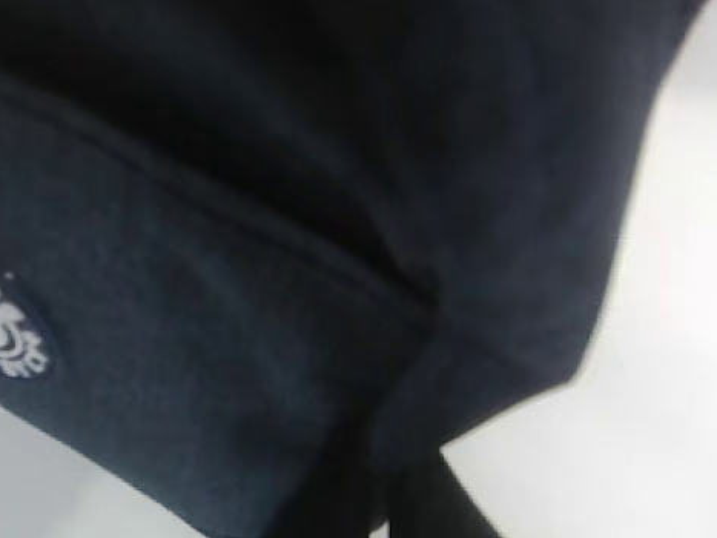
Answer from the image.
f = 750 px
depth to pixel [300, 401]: 108 mm
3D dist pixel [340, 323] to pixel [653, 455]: 146 mm
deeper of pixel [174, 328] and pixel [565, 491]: pixel [565, 491]
